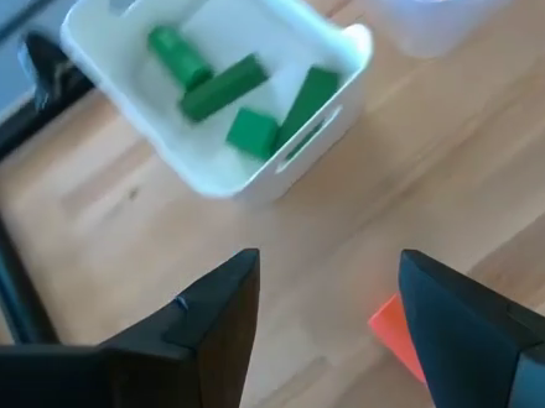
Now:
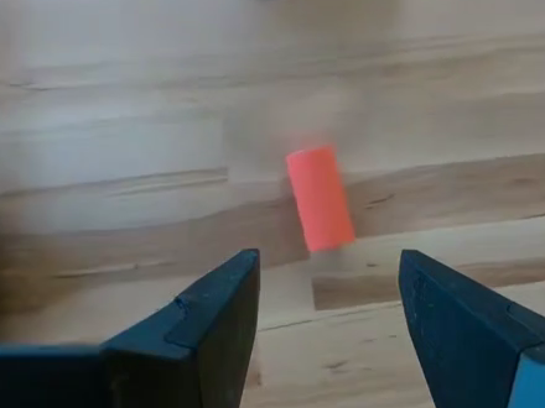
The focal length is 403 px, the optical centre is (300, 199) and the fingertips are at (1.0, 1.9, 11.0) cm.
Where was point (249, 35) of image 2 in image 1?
[283, 234]
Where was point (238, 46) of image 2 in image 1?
[279, 248]
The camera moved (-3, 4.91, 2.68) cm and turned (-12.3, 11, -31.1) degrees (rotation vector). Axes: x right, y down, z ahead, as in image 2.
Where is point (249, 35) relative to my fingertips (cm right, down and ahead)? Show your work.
In image 1: (283, 234)
Lens distortion: small
Corrected for the turn = (283, 234) rotated by (12.3, -11, 31.1) degrees = (214, 115)
Parallax in y = 115 - 35 = 80 px
Pixels from centre = 115 - 199 = -84 px
Depth = (focal length × move down - pixels from centre × move ahead) / parallax = (403 × 4.91 - (-84) × 2.68) / 80 = (1978.73 - (-225.12)) / 80 = 2203.85 / 80 = 27.5 cm
Right of the camera = (x - centre x) × depth / focal length = (249 - 300) × 27.5 / 403 = -3.5 cm
Down from the camera = (y - centre y) × depth / focal length = (35 - 199) × 27.5 / 403 = -11.2 cm
Offset = (right, down, depth) - fingertips = (-3.5, -11.2, 27.5) - (1.0, 1.9, 11.0) = (-4.5, -13.1, 16.5) cm
Would the fingertips close on that exact spot? no
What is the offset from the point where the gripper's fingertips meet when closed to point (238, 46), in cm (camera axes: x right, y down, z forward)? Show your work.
In image 1: (279, 248)
Lens distortion: small
Corrected for the turn = (279, 248) rotated by (12.3, -11, 31.1) degrees = (203, 126)
Parallax in y = 126 - 46 = 80 px
Pixels from centre = 126 - 199 = -73 px
Depth = (focal length × move down - pixels from centre × move ahead) / parallax = (403 × 4.91 - (-73) × 2.68) / 80 = (1978.73 - (-195.64)) / 80 = 2174.37 / 80 = 27.2 cm
Right of the camera ≈ -4.2 cm
Down from the camera ≈ -10.5 cm
Offset = (right, down, depth) - fingertips = (-4.2, -10.5, 27.2) - (1.0, 1.9, 11.0) = (-5.2, -12.4, 16.2) cm
Would the fingertips close on that exact spot? no
